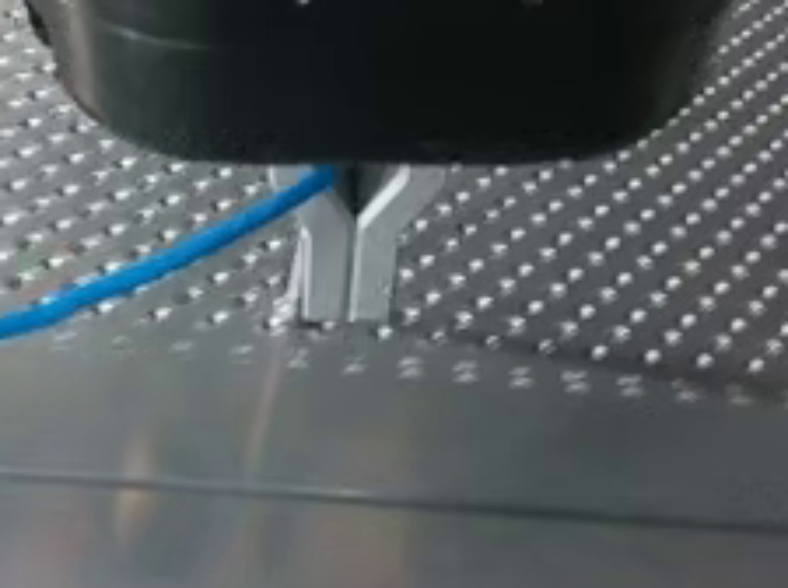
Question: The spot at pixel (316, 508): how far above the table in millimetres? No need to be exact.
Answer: 0 mm

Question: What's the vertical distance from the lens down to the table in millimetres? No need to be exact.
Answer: 275 mm

